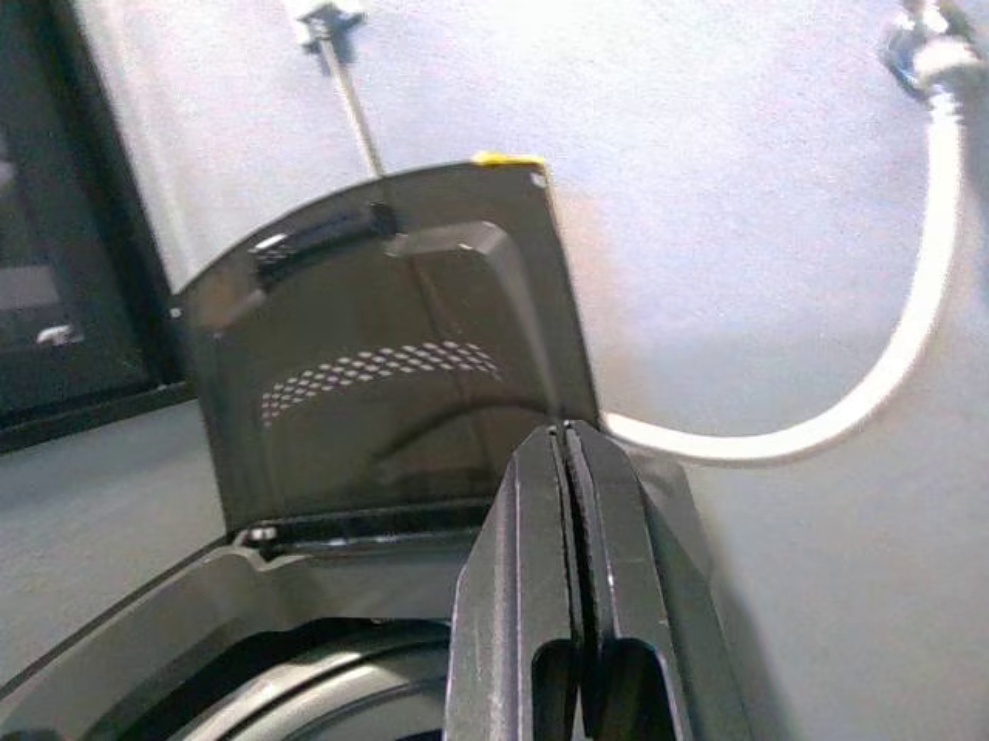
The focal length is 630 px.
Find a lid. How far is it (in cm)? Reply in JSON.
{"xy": [382, 340], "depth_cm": 52.4}
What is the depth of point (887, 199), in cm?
47.2
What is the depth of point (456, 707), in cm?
6.5
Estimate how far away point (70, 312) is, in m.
0.766
